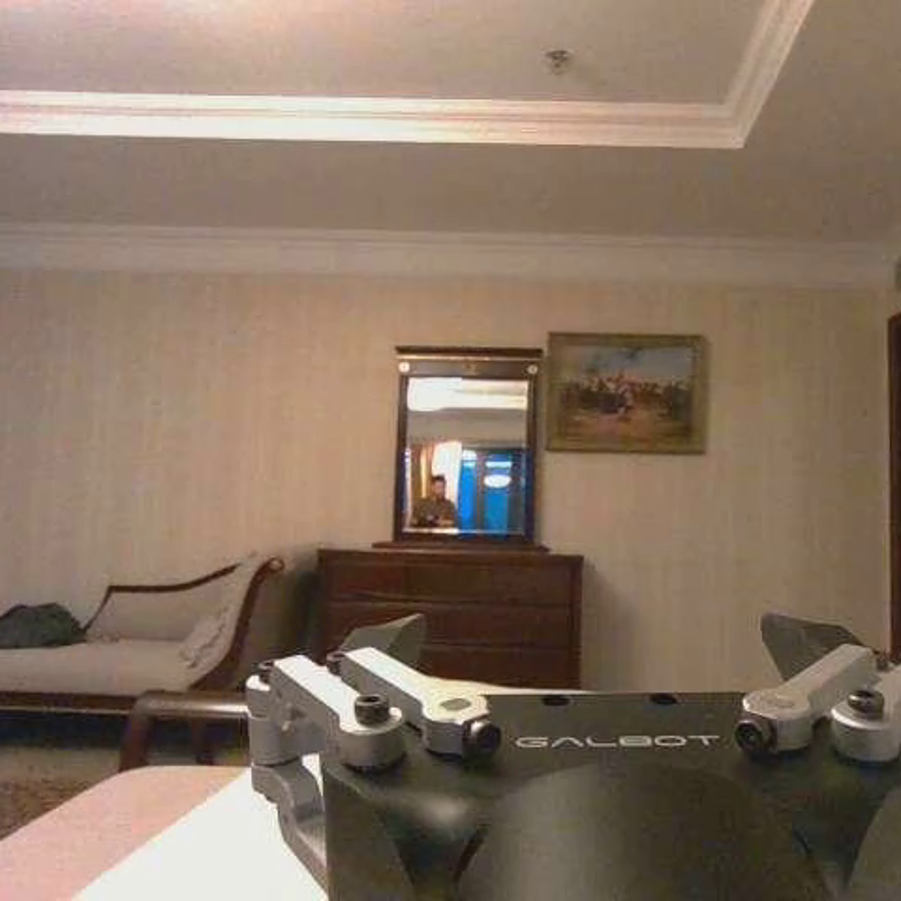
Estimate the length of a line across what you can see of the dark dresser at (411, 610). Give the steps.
True size: about 109.6 cm
Opposite edges: (318, 605), (579, 621)
Size in pixels = sqrt((579 - 318)^2 + (621 - 605)^2) = 261 px
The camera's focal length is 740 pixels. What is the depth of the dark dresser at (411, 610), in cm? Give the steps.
Distance = focal length * true size / size in pixels = 740 * 109.6 / 261 = 310.7 cm
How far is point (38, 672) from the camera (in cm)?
286.4
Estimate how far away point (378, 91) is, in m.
2.66
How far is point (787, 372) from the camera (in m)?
3.65
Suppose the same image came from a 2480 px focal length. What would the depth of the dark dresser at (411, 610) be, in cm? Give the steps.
Distance = focal length * true size / size in pixels = 2480 * 109.6 / 261 = 1041.4 cm
